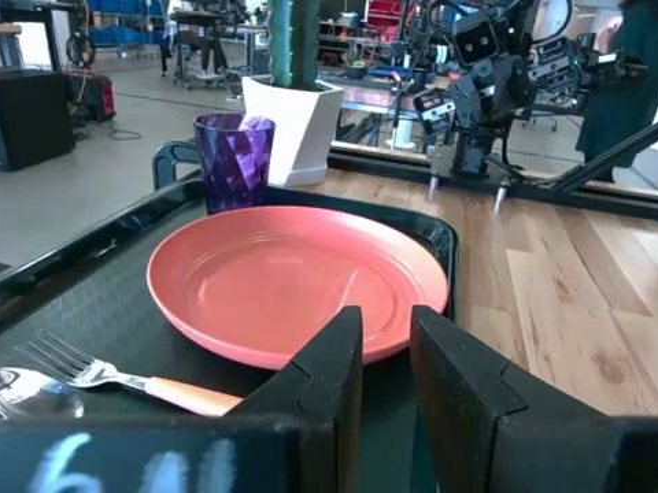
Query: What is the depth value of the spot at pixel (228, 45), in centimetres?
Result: 545.5cm.
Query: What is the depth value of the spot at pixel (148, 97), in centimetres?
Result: 511.8cm.
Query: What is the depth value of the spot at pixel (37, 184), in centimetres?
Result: 289.0cm.
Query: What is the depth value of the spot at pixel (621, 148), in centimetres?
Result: 63.7cm.
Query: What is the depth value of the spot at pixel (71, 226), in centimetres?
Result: 239.7cm.
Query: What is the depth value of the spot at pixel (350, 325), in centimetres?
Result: 9.2cm.
